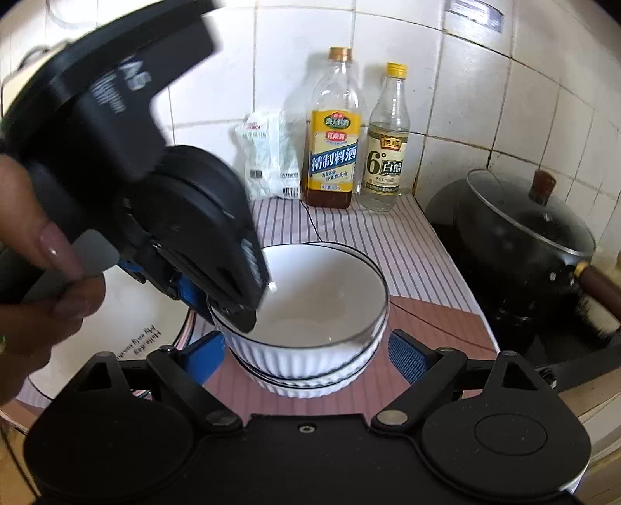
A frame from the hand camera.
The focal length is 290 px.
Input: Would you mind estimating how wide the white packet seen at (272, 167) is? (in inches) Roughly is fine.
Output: 3 inches
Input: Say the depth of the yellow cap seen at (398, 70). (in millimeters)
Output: 328 millimeters
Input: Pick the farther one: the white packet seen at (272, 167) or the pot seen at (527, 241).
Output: the white packet
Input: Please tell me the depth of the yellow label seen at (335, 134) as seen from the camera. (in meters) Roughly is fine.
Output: 0.38 meters
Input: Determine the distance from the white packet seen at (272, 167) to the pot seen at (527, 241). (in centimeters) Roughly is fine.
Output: 38 centimeters
